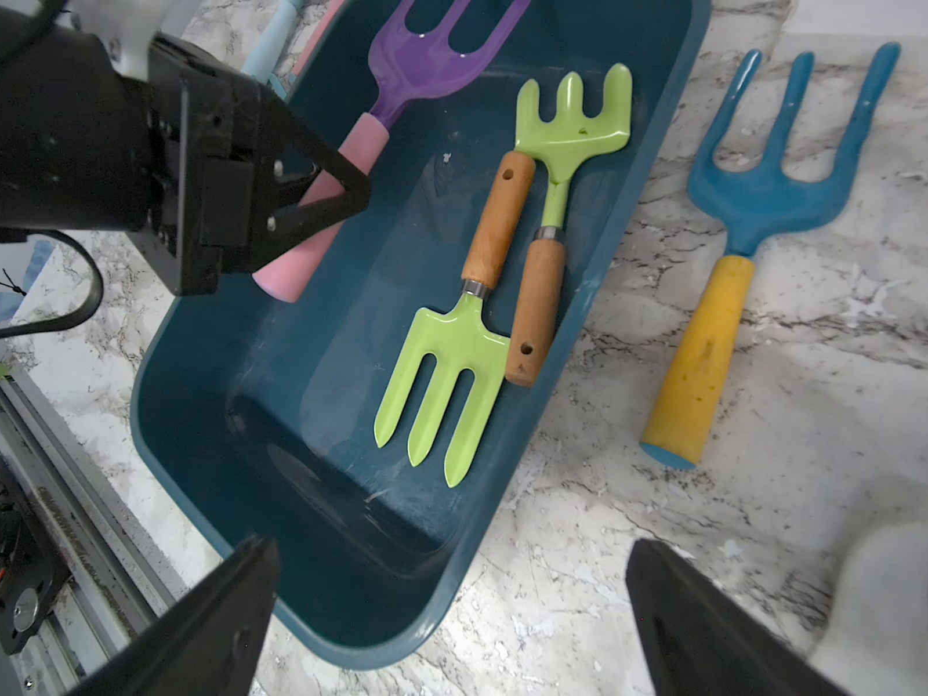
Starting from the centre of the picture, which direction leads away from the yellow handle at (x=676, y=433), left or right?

Left

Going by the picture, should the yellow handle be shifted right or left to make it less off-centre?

Left

